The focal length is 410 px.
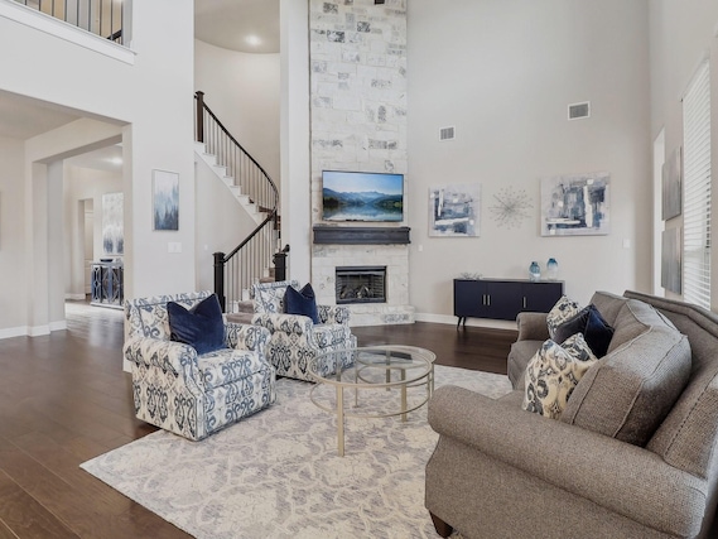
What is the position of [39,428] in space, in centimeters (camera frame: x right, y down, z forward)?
(-221, 110, 295)

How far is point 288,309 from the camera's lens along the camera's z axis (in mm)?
4157

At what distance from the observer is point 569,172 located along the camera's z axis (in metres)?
5.85

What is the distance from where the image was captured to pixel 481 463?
4.92 feet

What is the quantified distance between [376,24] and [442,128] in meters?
2.05

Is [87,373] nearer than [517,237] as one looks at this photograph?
Yes

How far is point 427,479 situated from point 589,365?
80 centimetres

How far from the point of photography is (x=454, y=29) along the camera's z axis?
6.63 m

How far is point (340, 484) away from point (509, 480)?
3.43ft

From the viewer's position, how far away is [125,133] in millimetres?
4471

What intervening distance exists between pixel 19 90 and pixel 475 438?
4.47 metres

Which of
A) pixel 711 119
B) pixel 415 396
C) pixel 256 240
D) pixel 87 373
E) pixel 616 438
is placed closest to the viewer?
pixel 616 438

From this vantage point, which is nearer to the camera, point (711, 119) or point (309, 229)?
point (711, 119)

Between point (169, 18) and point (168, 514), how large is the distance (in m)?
5.04

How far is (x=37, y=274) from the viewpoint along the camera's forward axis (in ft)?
20.9

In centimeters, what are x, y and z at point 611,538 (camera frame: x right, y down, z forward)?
(74, 79, 118)

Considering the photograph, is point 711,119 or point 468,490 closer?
point 468,490

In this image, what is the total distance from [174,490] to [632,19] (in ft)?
23.5

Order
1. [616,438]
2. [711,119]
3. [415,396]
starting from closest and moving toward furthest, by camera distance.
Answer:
1. [616,438]
2. [711,119]
3. [415,396]

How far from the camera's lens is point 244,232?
7.68 m

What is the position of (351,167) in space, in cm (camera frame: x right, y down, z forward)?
(-12, -168, 681)

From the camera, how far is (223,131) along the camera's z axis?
8115 mm

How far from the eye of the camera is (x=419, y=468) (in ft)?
7.53
